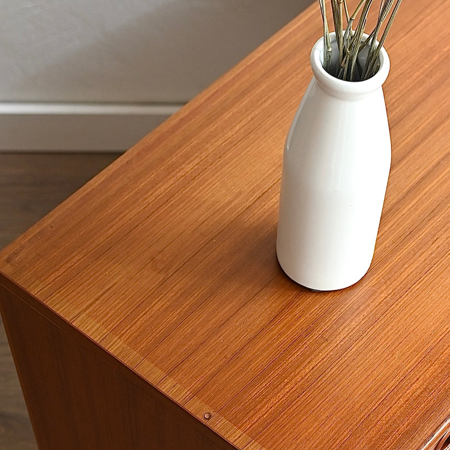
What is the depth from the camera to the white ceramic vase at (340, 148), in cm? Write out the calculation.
Edge pixels: (382, 47), (343, 288)
Actual size across the line of sight ≈ 20.8 cm
Apparent size = √((382 - 343)² + (288 - 47)²) = 244 px
Focal length ≈ 1370 px
Distance from the camera = focal length × actual size / apparent size = 1370 × 20.8 / 244 = 116.8 cm
